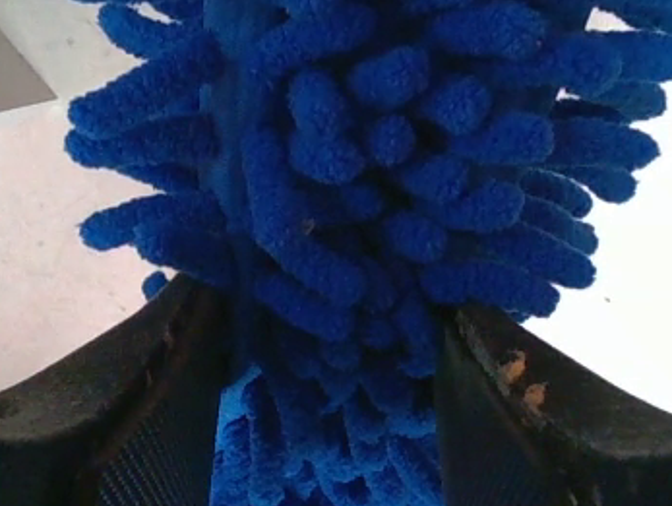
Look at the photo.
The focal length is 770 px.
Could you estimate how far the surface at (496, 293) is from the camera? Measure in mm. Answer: about 122 mm
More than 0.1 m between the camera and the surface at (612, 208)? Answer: yes
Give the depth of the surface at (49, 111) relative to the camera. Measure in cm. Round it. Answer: about 35 cm
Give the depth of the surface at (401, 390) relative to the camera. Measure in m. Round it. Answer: about 0.11 m
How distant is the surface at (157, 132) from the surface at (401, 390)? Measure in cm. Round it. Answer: about 5 cm
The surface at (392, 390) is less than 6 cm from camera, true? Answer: no
